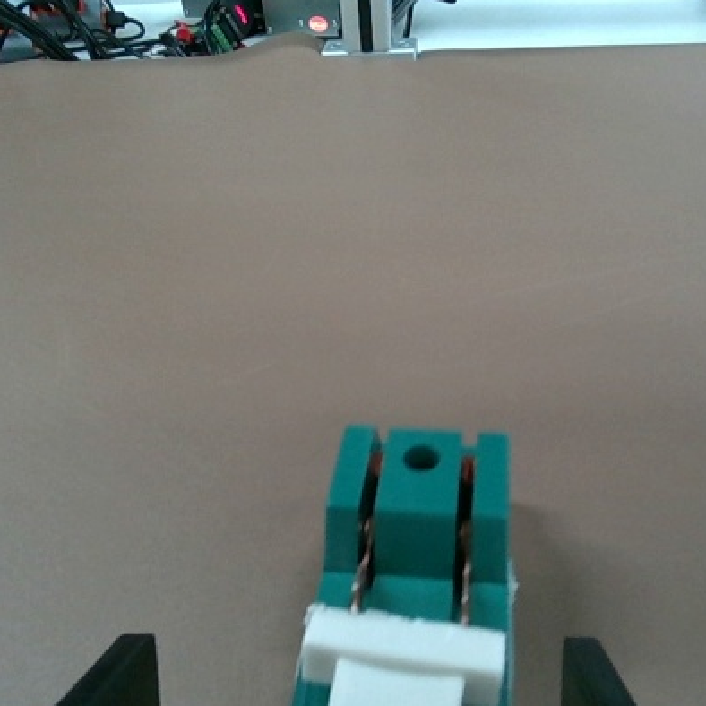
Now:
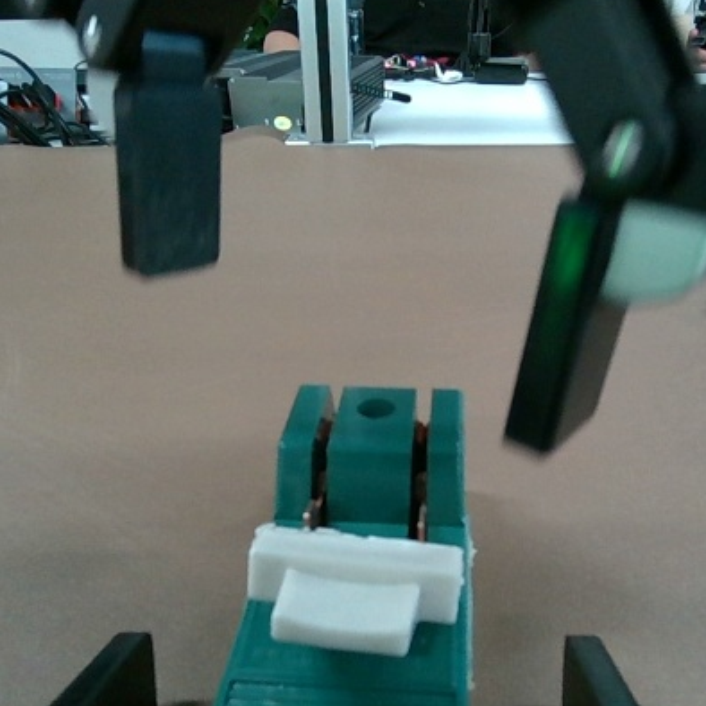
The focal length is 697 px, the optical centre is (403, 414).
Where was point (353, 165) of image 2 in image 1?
[394, 82]
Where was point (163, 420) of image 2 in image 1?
[212, 412]
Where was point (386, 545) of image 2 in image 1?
[431, 632]
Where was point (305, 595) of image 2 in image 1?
[356, 693]
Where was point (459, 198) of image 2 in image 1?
[507, 123]
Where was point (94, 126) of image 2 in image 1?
[119, 31]
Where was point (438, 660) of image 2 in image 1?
out of view
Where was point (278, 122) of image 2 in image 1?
[314, 24]
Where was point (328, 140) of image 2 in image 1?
[367, 49]
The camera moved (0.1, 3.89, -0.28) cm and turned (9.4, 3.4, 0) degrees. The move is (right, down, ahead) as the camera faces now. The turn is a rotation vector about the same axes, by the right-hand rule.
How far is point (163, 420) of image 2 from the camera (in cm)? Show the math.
In image 1: (212, 412)
Lens distortion: small
With the camera's turn undone = (212, 412) rotated by (-9.4, -3.4, 0) degrees = (164, 528)
Disparity in y = 528 - 420 = 108 px
Pixels from centre = 528 - 414 = 114 px
Depth = (focal length * move down - pixels from centre * move ahead) / disparity = (697 * 3.89 - 114 * (-0.28)) / 108 = (2711.33 - (-31.92)) / 108 = 2743.25 / 108 = 25.4 cm
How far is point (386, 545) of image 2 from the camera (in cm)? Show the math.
In image 1: (431, 632)
Lens distortion: small
With the camera's turn undone = (431, 632) rotated by (-9.4, -3.4, 0) degrees = (390, 765)
Disparity in y = 765 - 545 = 220 px
Pixels from centre = 765 - 414 = 351 px
Depth = (focal length * move down - pixels from centre * move ahead) / disparity = (697 * 3.89 - 351 * (-0.28)) / 220 = (2711.33 - (-98.28)) / 220 = 2809.61 / 220 = 12.8 cm
